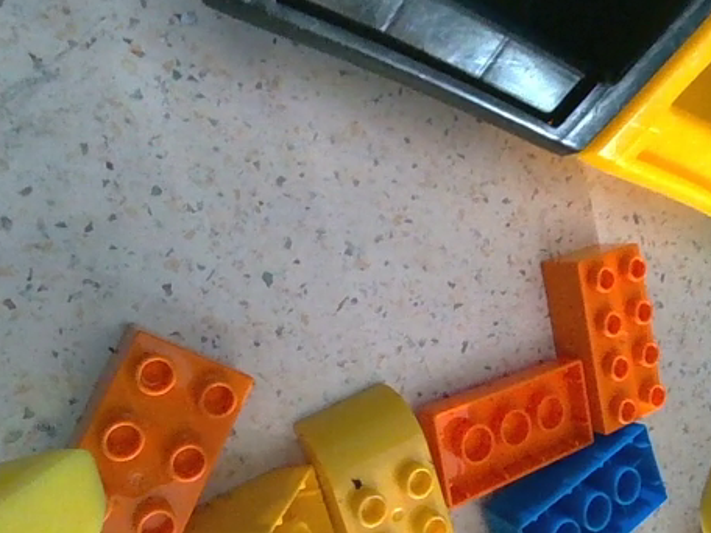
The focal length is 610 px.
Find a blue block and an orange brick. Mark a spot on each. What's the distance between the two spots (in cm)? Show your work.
Blue block: at (569, 511), depth ≈ 20.5 cm
Orange brick: at (496, 432), depth ≈ 20.1 cm
Gap across the image ≈ 3.8 cm
Depth gap = 20.5 - 20.1 = 0.4 cm
Distance = √(gap across the image² + depth gap²) = √(3.8² + 0.4²) = 3.8 cm
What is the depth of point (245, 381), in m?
0.15
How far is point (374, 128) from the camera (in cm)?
19.2
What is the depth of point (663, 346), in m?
0.26
